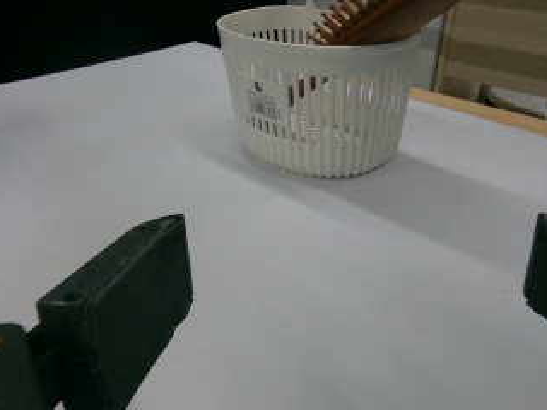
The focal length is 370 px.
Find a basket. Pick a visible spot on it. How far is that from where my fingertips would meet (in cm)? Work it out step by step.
Where the fingertips would meet: at (354, 226), depth ≈ 11.2 cm
Basket: at (318, 96), depth ≈ 24.6 cm
Forward = object depth - fingertip depth = 24.6 - 11.2 = 13.4 cm
Right of the fingertips ≈ -1.3 cm
Down from the fingertips ≈ -7.8 cm
Straight-line distance = sqrt(forward^2 + right^2 + down^2) = sqrt(13.4^2 + (-1.3)^2 + (-7.8)^2) = 15.6 cm
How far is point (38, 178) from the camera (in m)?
0.290
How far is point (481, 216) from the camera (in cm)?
25.7
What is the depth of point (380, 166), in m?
0.310
